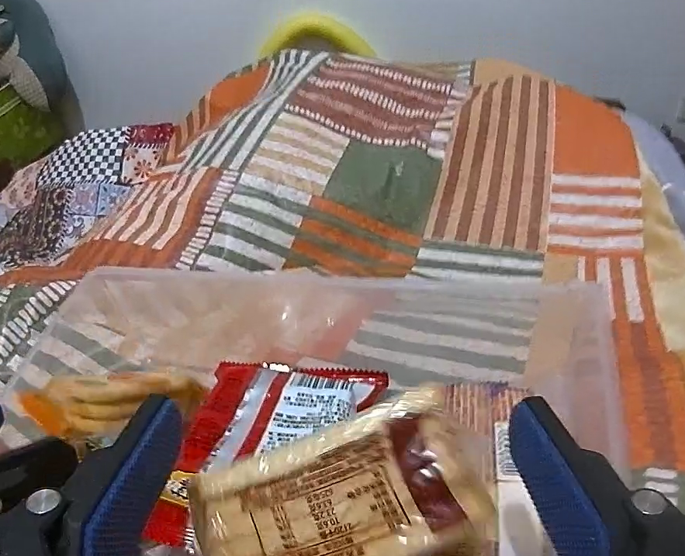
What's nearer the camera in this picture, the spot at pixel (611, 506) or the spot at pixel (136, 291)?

The spot at pixel (611, 506).

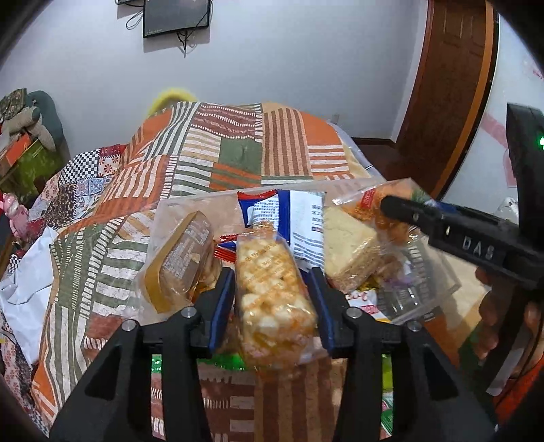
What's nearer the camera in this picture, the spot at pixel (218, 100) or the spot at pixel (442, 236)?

The spot at pixel (442, 236).

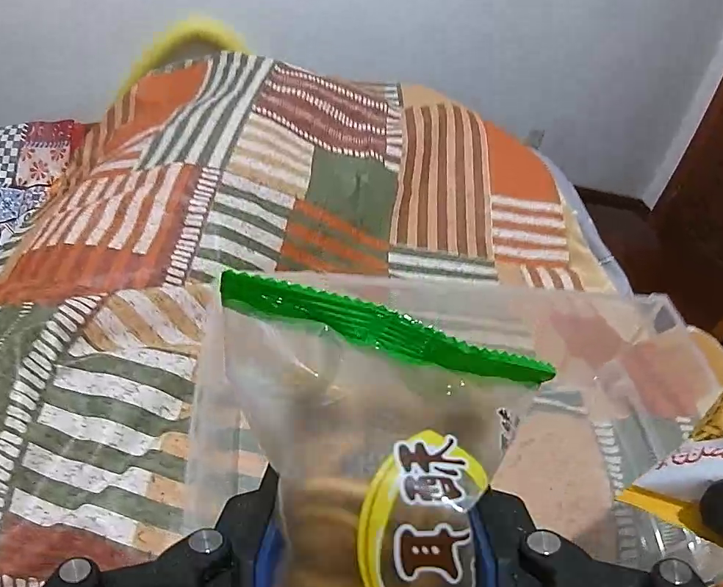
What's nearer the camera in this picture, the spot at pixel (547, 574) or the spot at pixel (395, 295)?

The spot at pixel (547, 574).

